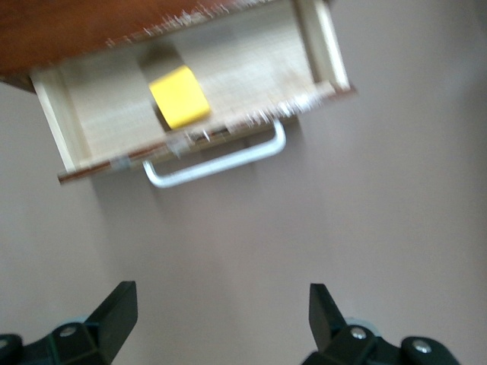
[request] If this image loads line by line from the top down, which of the yellow block @ (178, 94) or the handle appears on screen first?
[reply] the yellow block
[request] To widen the gap between the handle and the yellow block @ (178, 94), which way in the picture should the handle be slid, right or left?
[reply] right
[request] Someone behind the camera has a finger on the yellow block @ (178, 94). Should I tell them to slide it right or left to reach the handle?
[reply] right
